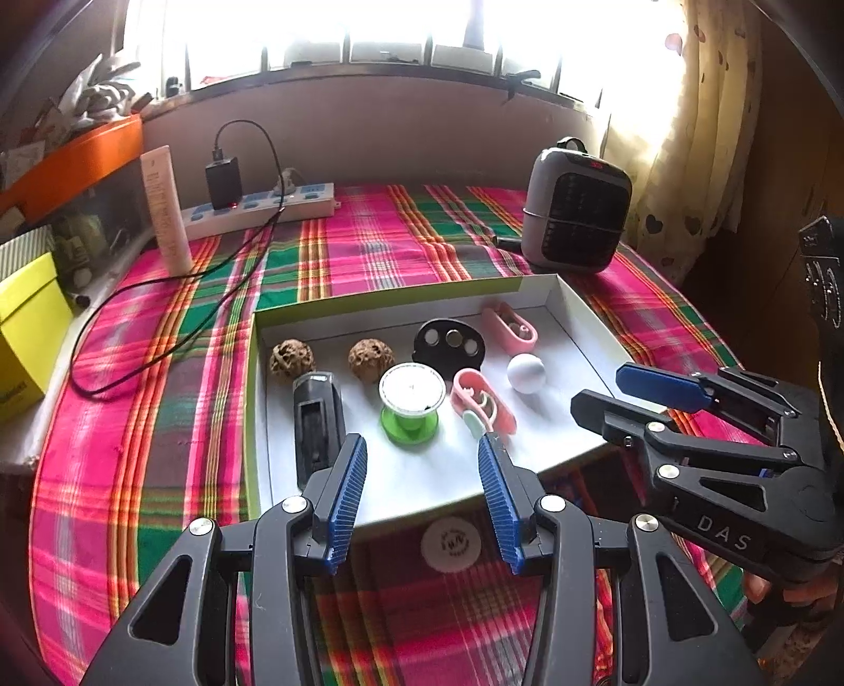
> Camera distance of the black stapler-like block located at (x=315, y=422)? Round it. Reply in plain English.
By my estimate, the black stapler-like block located at (x=315, y=422) is 16 centimetres from the camera.
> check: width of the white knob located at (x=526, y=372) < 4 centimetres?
Yes
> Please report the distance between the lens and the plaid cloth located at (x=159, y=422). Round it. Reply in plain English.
The photo places the plaid cloth located at (x=159, y=422) at a depth of 17 centimetres.
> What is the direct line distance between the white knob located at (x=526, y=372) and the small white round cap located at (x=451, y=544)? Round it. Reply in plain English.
The 3D distance between the white knob located at (x=526, y=372) and the small white round cap located at (x=451, y=544) comes to 11 centimetres.
